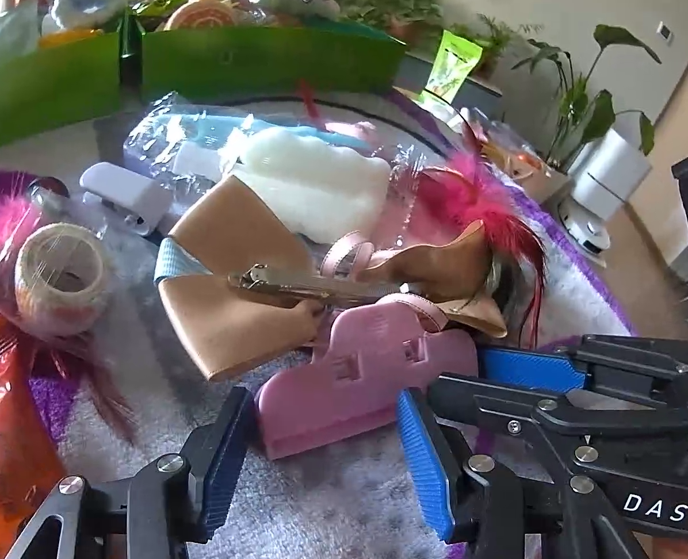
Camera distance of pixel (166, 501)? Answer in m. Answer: 0.057 m
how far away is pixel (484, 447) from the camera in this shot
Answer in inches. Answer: 5.2 in
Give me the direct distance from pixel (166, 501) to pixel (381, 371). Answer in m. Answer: 0.087 m
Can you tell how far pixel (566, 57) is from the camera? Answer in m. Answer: 1.077 m
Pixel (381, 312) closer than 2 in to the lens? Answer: no
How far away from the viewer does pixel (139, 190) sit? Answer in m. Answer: 0.145 m
